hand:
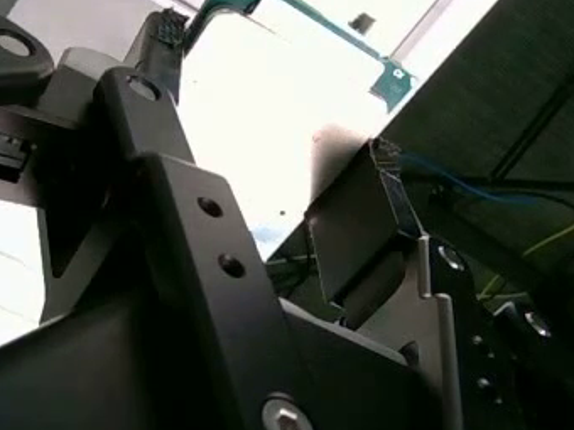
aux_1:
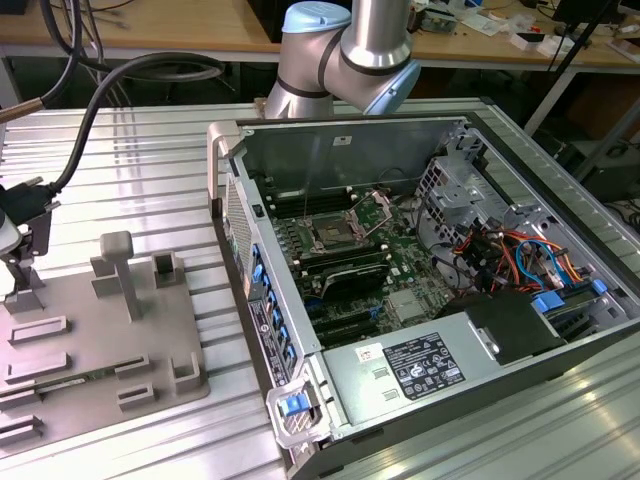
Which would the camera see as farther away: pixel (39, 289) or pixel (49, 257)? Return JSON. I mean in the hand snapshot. {"value": "pixel (39, 289)"}
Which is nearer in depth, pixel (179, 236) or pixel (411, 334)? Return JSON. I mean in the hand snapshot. {"value": "pixel (179, 236)"}
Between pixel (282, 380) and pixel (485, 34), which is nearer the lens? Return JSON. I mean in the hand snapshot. {"value": "pixel (282, 380)"}
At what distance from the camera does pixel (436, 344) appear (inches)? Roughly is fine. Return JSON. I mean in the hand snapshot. {"value_in": 4}
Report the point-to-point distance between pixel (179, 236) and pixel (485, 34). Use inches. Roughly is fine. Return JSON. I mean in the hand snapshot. {"value_in": 48}
